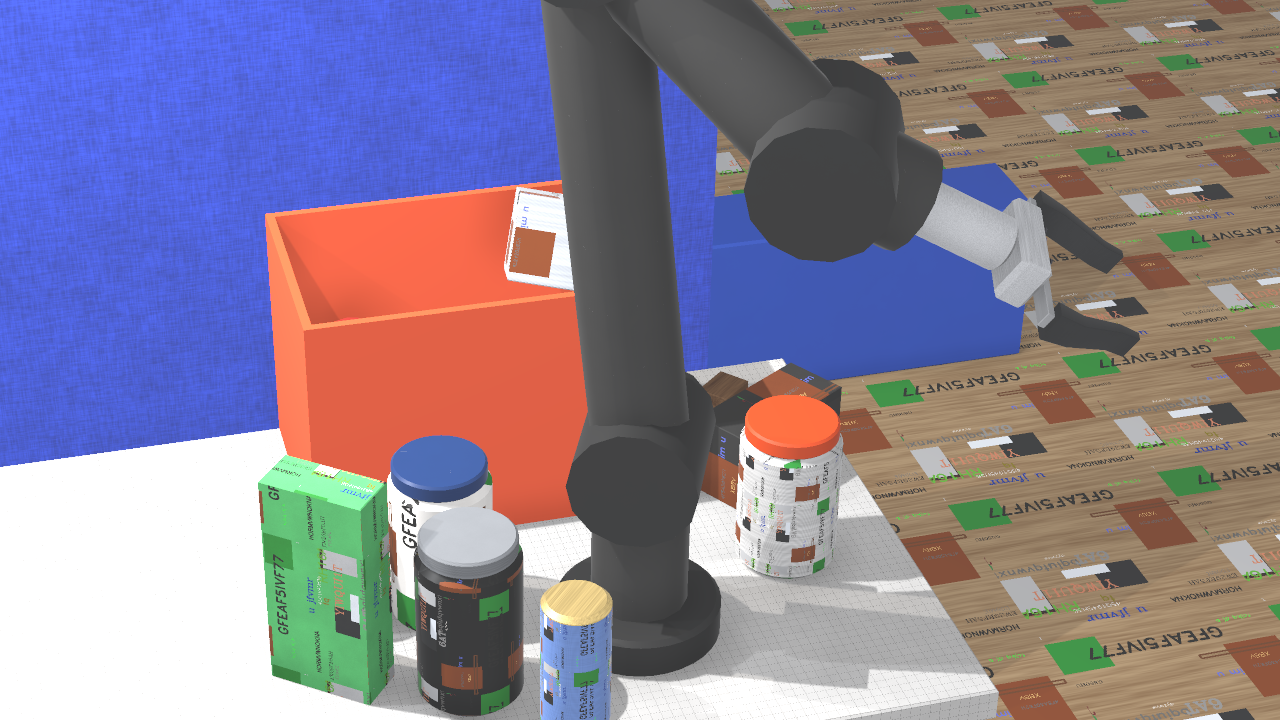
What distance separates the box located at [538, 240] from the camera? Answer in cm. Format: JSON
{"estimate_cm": 202}
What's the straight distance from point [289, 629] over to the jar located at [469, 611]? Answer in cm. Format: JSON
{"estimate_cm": 16}
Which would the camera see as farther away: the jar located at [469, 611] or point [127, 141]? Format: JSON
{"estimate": "point [127, 141]"}
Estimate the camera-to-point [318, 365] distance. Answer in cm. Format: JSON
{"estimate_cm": 195}
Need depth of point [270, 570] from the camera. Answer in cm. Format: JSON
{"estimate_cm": 186}
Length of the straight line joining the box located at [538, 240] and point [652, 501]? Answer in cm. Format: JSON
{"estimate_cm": 29}
